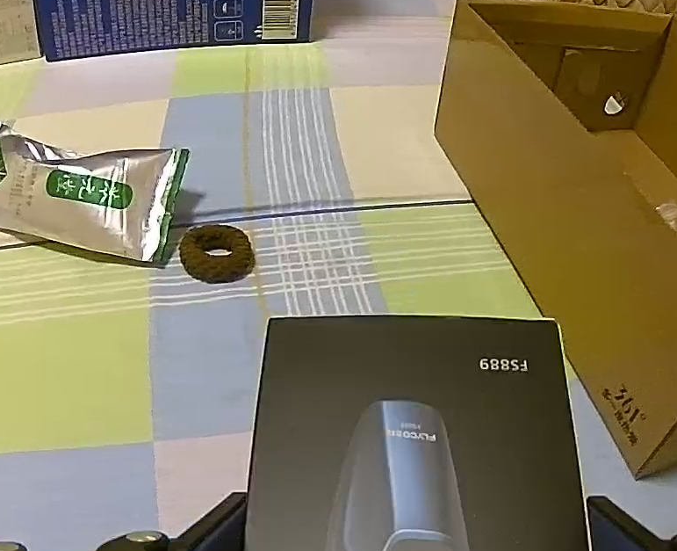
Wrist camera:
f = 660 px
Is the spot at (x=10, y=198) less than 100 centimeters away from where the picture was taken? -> Yep
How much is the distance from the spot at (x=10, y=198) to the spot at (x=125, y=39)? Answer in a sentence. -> Between the spot at (x=10, y=198) and the spot at (x=125, y=39), the distance is 26.5 centimeters.
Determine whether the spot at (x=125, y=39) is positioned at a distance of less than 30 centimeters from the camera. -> Nope
